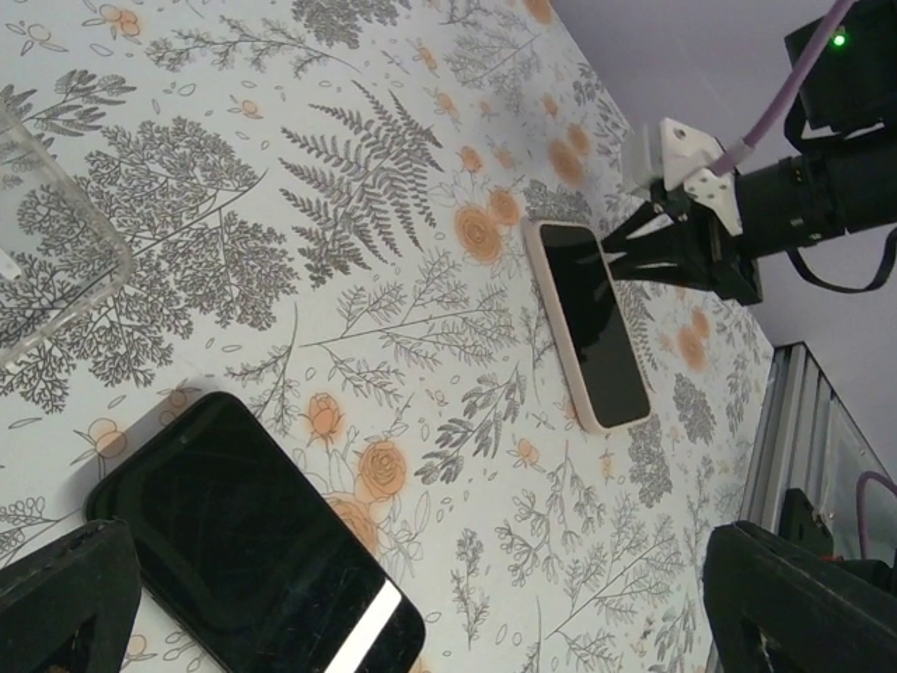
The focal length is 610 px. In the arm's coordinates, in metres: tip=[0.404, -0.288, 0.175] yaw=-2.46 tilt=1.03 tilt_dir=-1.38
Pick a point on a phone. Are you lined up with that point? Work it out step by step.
Phone: at (261, 574)
Where the gripper would land if it went straight down: (141, 584)
Error right in the image ≈ 0.042 m
Error up in the image ≈ 0.004 m
Image right, in the arm's axes = (cos(yaw), sin(yaw)) = (cos(-2.46), sin(-2.46)) = (-0.777, -0.630)
Image up, in the arm's axes = (-sin(yaw), cos(yaw)) = (0.630, -0.777)
Move = error right × image right + error up × image up = 0.042 × (-0.777, -0.630) + 0.004 × (0.630, -0.777) = (-0.030, -0.030) m
Target = tip + move = (0.404, -0.288) + (-0.030, -0.030) = (0.374, -0.318) m
Length of the move = √((-0.030)² + (-0.030)²) = 0.042 m
Lined up (within 0.02 m)? 0.042 ≥ 0.02, so no
